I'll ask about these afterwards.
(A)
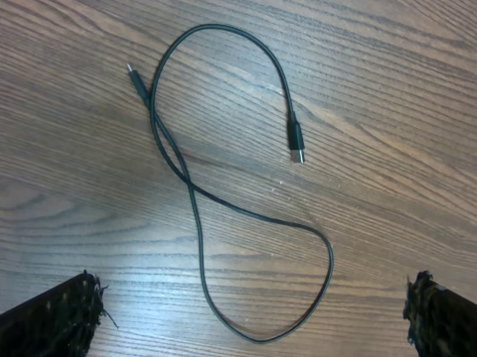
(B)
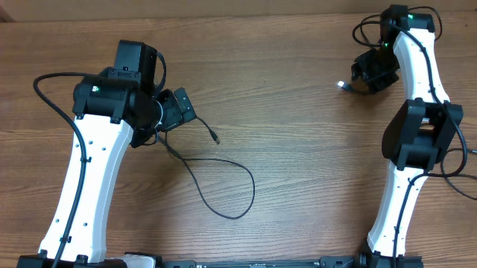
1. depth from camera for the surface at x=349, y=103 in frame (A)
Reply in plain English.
The camera sees the surface at x=349, y=103 in frame (A) at a depth of 0.32 m.
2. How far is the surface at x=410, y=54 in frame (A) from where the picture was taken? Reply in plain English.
Seen from the camera, the surface at x=410, y=54 in frame (A) lies at a depth of 0.31 m.
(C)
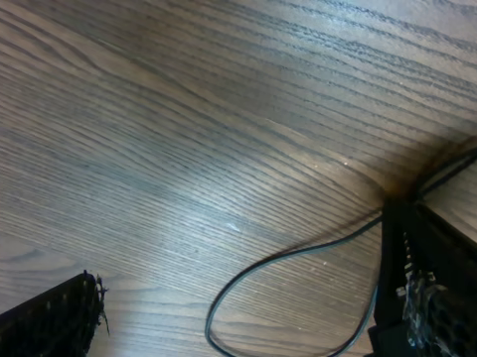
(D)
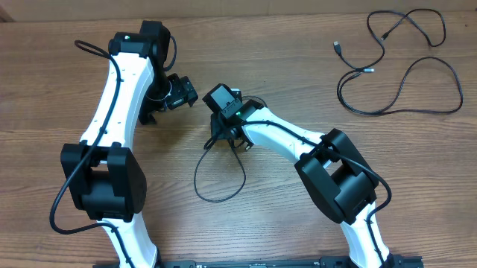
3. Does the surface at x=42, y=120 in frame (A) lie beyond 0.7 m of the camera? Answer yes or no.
no
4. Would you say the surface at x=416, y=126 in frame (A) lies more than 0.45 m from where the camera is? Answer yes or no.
no
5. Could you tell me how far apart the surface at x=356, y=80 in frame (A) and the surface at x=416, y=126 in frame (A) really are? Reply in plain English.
Between the surface at x=356, y=80 in frame (A) and the surface at x=416, y=126 in frame (A), the distance is 0.09 m.
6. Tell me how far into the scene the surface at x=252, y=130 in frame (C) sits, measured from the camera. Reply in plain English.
The image puts the surface at x=252, y=130 in frame (C) at a depth of 0.20 m.
